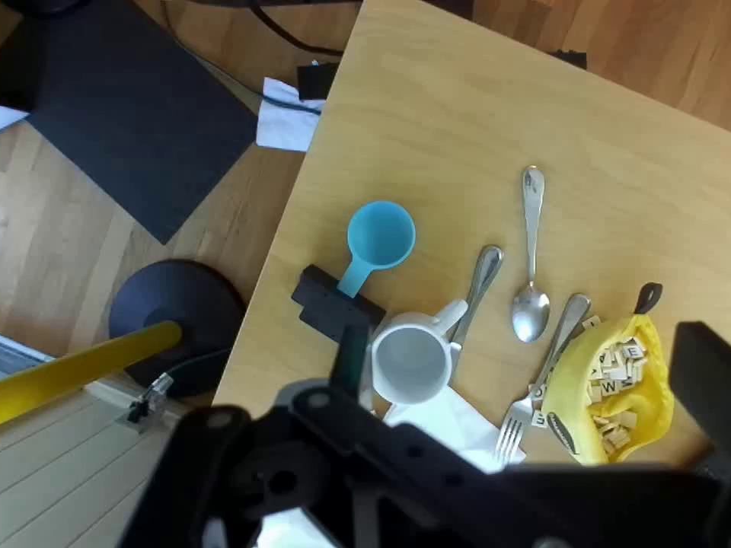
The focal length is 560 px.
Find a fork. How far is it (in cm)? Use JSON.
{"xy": [518, 413], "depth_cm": 63.6}
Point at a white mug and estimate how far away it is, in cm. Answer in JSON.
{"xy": [410, 347], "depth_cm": 59.0}
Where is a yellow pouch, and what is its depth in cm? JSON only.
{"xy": [647, 398], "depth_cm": 60.9}
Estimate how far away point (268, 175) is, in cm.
135.8
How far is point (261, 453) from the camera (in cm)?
11.0
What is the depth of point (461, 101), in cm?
60.4
